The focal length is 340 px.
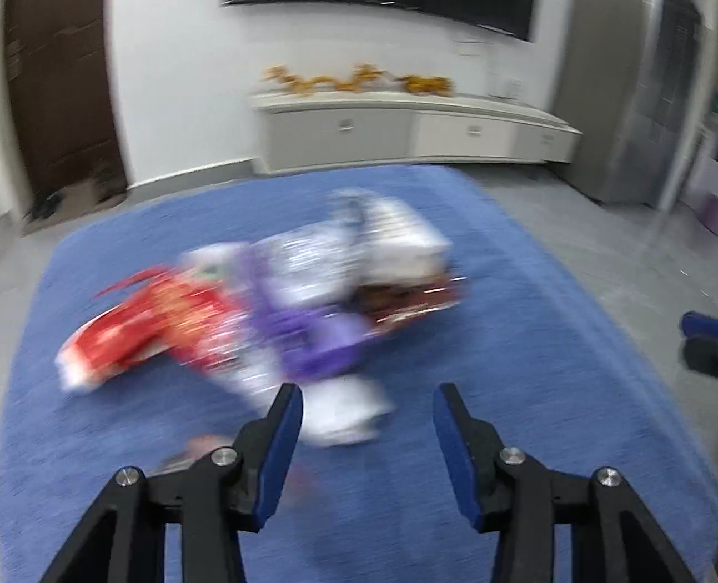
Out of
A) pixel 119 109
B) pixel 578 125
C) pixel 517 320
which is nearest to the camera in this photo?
pixel 517 320

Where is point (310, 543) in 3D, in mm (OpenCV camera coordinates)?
(-26, 129, 140)

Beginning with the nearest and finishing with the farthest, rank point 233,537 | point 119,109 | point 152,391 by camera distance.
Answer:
point 233,537, point 152,391, point 119,109

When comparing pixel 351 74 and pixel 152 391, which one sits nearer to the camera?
pixel 152 391

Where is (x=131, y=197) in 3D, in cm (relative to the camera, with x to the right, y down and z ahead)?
(-105.1, -43.8, 127.6)

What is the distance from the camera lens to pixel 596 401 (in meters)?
0.206

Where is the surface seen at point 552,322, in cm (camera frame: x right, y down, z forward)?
(17.0, 2.7, 26.5)

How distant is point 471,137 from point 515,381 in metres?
1.489

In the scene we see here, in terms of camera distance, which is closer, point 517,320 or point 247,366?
point 247,366

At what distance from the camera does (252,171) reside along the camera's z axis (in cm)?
143.4

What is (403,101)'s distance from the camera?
1196 mm

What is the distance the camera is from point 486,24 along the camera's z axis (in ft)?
3.985

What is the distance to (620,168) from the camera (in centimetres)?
148.2

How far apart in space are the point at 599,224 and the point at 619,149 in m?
0.497

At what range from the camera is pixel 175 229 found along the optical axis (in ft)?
1.083

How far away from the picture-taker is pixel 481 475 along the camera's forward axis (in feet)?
0.214

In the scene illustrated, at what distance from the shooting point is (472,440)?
7.8cm

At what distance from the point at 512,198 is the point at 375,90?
0.839 metres

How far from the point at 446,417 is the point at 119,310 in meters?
0.220

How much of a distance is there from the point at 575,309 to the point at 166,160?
1553 millimetres

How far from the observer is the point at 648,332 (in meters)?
0.919

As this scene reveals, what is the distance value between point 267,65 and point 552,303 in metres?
1.396

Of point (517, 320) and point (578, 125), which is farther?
point (578, 125)
